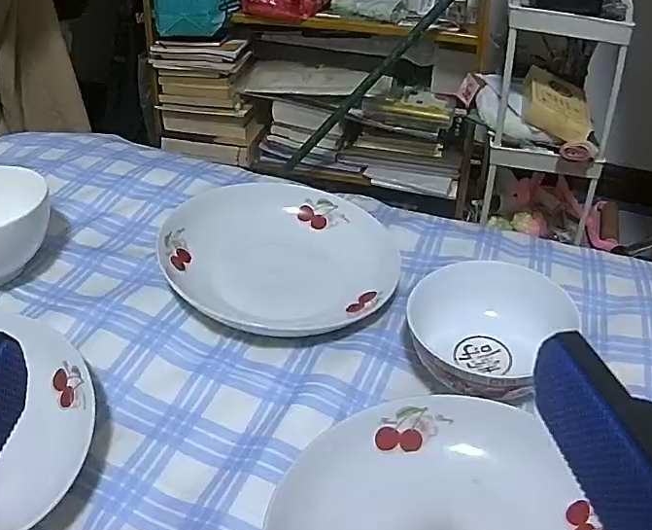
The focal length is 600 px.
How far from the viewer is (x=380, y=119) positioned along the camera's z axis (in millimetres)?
1151

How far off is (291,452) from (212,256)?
0.647 ft

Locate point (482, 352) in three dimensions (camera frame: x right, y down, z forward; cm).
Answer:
(10.9, 6.3, 40.8)

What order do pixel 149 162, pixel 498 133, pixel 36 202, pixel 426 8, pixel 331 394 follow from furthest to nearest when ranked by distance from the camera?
pixel 426 8, pixel 498 133, pixel 149 162, pixel 36 202, pixel 331 394

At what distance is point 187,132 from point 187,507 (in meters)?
1.05

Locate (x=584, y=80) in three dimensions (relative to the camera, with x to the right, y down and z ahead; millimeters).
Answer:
(510, -339, 1051)

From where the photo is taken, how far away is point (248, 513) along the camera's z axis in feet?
1.02

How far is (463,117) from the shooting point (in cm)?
117.4

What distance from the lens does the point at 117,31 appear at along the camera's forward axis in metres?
1.20

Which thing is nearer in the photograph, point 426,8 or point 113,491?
point 113,491

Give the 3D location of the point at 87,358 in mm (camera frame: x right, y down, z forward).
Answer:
(-160, 68, 385)

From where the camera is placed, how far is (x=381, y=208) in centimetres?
57.5

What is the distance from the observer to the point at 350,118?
1152 mm

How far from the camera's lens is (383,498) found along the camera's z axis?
32.7 cm

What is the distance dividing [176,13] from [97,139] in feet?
1.69

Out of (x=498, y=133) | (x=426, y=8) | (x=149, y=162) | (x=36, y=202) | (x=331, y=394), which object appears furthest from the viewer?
(x=426, y=8)

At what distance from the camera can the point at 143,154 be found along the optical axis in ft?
2.07

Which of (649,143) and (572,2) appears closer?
(572,2)

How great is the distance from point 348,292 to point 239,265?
0.09 meters

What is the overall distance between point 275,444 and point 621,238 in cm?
110.5

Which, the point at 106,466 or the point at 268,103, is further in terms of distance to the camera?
the point at 268,103

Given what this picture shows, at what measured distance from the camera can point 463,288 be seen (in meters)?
0.42

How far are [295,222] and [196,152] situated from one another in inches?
31.26
